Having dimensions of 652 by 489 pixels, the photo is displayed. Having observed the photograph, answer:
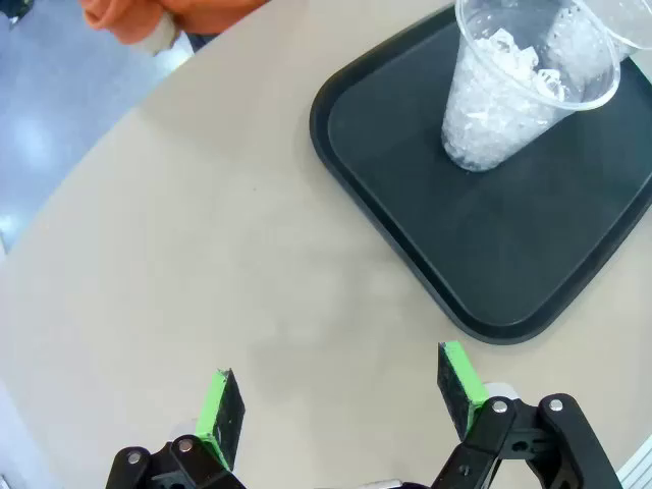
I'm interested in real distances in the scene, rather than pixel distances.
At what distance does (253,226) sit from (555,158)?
0.278m

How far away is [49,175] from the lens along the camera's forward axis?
136.8 centimetres

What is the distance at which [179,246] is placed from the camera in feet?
1.025

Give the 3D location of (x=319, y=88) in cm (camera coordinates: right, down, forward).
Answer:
(-1.3, -15.9, 30.5)

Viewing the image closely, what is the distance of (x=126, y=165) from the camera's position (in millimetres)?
316

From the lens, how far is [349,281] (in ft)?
0.959

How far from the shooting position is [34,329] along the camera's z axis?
0.322 metres

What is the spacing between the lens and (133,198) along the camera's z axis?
1.034 ft

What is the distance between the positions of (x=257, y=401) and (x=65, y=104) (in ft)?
6.342

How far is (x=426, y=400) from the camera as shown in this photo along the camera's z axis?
28.3 centimetres

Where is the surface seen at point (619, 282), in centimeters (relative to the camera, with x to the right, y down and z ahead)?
(26.7, 1.7, 27.0)

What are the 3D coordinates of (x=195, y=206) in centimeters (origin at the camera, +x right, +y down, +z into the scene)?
(-12.5, -5.3, 31.3)

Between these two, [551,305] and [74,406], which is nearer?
[551,305]

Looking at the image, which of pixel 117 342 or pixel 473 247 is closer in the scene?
pixel 473 247

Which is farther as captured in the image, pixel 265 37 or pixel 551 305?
pixel 265 37

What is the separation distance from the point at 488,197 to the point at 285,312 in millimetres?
195

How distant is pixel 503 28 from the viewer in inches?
6.30

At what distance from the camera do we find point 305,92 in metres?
0.306

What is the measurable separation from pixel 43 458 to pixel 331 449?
1.254ft

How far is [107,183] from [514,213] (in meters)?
0.384

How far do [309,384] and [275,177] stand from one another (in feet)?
0.583
